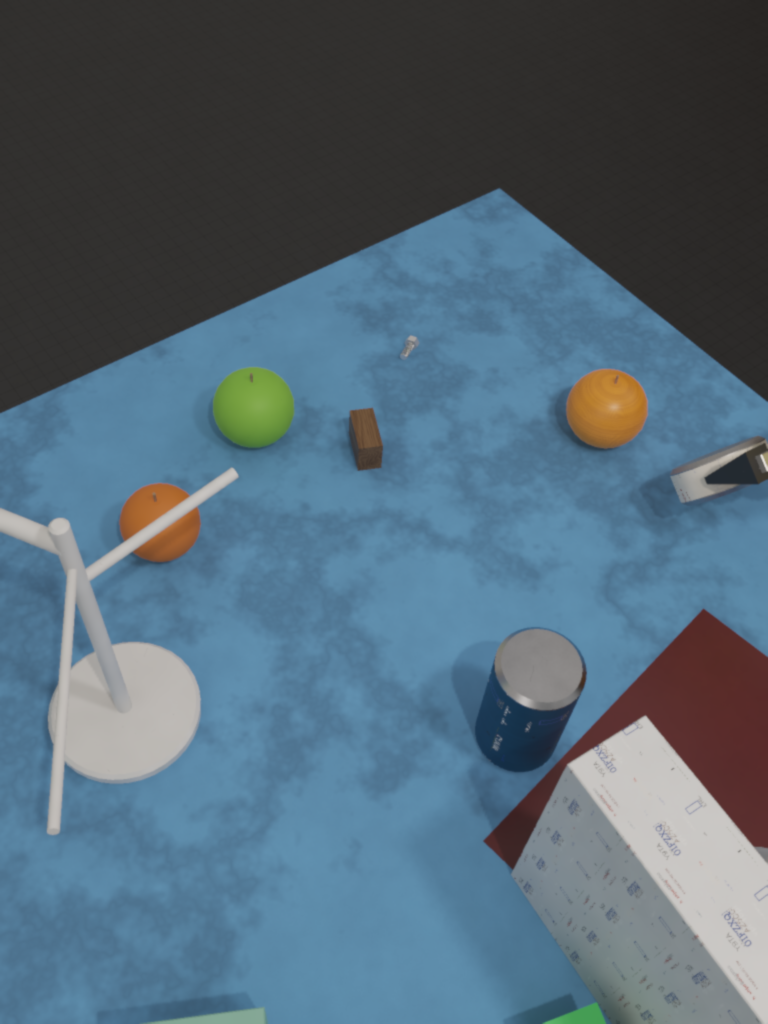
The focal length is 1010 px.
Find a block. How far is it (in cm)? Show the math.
Location: (365, 439)
Edge pixels: (358, 409), (372, 468)
Size in the image = √((372 − 358)² + (468 − 409)²) = 61 px
Actual size ≈ 5.8 cm
Distance = focal length × actual size / size in the image = 1010 × 5.8 / 61 = 96.0 cm
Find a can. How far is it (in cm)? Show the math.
Location: (529, 698)
Edge pixels: (487, 686), (570, 713)
Size in the image = √((570 − 487)² + (713 − 686)²) = 87 px
Actual size ≈ 6.2 cm
Distance = focal length × actual size / size in the image = 1010 × 6.2 / 87 = 72.0 cm
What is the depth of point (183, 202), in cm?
230.1
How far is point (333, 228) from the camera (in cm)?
227.4
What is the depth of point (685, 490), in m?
0.871
